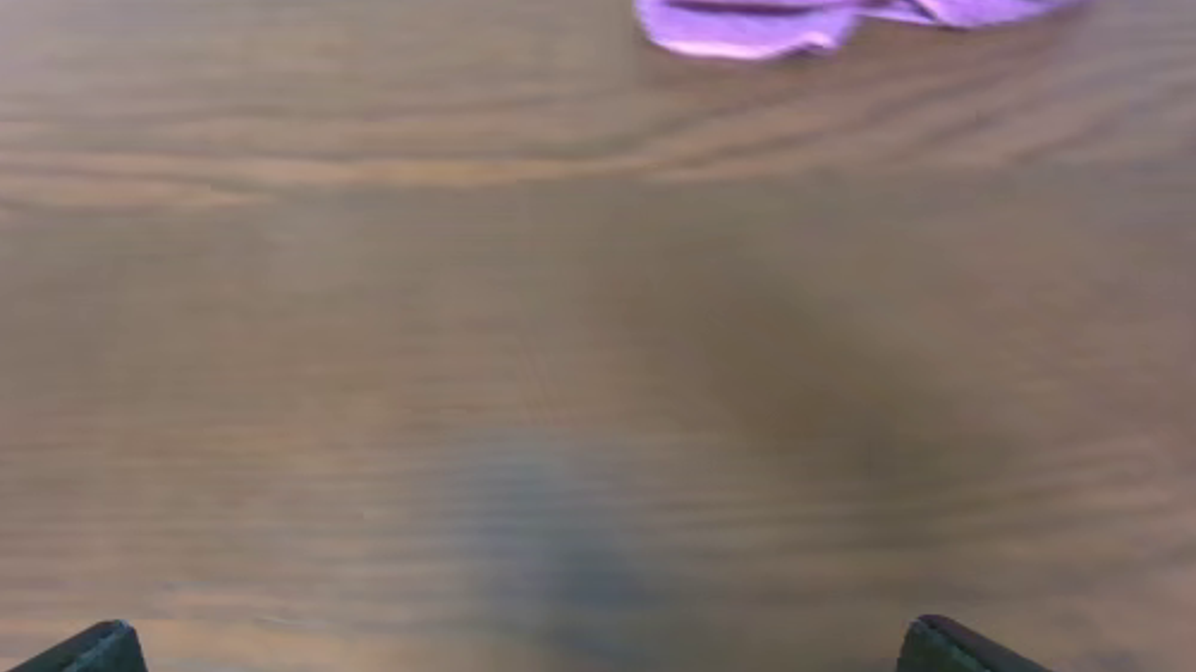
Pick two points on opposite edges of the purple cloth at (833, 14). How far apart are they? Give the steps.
Actual size ≈ 17.9 cm
Endpoints: (639, 14), (1044, 14)
Size in pixels = 1044 - 639 = 405 px
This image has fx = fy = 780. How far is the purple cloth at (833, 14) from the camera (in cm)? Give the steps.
Depth = focal length * actual size / size in pixels = 780 * 17.9 / 405 = 34.5 cm
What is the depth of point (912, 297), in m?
0.264
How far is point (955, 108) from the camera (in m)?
0.312
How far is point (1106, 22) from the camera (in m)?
0.336
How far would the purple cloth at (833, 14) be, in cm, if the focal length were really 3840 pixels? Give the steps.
Depth = focal length * actual size / size in pixels = 3840 * 17.9 / 405 = 169.7 cm
